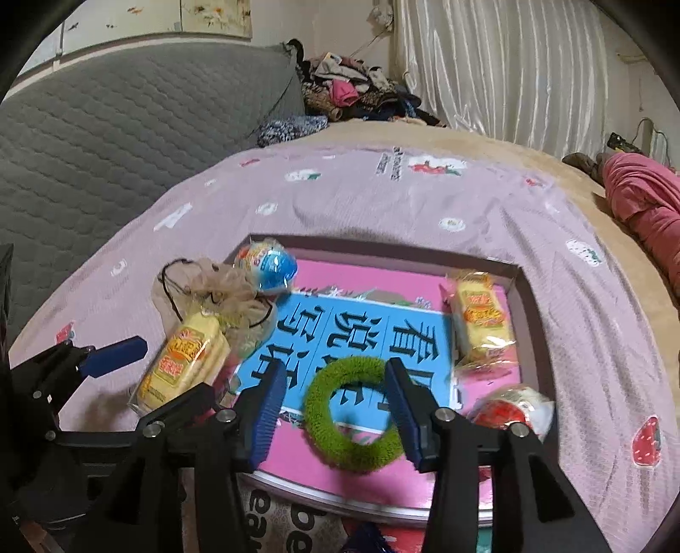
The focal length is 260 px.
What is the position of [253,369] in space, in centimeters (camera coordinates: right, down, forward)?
(-6.7, 5.7, 19.7)

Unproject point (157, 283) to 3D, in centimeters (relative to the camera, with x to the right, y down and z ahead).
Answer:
(-14.2, -1.1, 17.2)

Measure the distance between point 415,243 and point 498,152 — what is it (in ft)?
2.711

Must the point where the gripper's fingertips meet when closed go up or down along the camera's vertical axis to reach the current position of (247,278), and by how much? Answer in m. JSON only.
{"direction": "up", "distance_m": 0.053}

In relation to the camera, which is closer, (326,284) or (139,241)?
(326,284)

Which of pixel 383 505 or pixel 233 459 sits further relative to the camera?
pixel 383 505

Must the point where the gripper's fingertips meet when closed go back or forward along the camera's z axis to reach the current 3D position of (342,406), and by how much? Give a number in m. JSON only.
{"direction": "forward", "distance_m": 0.040}

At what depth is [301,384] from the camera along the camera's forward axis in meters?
0.184

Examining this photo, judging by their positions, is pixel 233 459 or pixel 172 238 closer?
pixel 233 459

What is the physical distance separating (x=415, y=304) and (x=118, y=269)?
43.2cm

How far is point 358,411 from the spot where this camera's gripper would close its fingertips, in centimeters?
5.7

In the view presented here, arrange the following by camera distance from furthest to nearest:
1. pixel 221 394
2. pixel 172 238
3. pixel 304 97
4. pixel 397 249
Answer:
pixel 304 97 > pixel 172 238 > pixel 397 249 > pixel 221 394

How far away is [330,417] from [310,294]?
129 millimetres

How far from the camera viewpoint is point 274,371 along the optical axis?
107mm

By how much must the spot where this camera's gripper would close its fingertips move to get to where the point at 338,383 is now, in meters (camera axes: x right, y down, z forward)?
(-0.001, 0.020, 0.038)

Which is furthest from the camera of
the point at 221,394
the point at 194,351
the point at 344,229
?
the point at 344,229

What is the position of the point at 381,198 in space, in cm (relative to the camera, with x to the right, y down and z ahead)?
(6.7, -15.1, 37.3)

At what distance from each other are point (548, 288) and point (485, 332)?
0.462 feet

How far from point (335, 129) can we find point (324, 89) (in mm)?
511

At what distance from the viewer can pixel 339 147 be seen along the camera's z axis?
25.03 inches

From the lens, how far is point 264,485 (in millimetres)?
120

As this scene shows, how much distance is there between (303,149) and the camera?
64.5 cm

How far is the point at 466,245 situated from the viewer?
0.274m

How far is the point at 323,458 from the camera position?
0.473 ft

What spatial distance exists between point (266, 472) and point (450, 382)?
0.144 meters

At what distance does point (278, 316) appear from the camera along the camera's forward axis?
0.236 metres

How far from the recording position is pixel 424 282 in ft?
0.812
